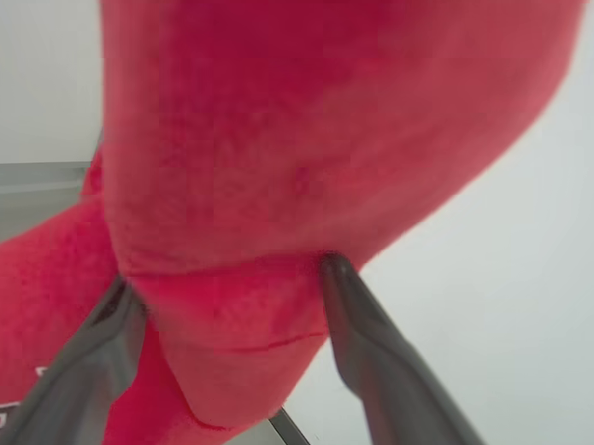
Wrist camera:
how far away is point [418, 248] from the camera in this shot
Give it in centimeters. 57 cm
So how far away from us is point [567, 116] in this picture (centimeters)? 48 cm
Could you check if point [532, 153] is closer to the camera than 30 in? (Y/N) Y
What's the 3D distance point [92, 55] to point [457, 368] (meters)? 0.75 m
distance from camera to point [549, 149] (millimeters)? 493 mm
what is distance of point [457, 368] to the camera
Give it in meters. 0.54 m
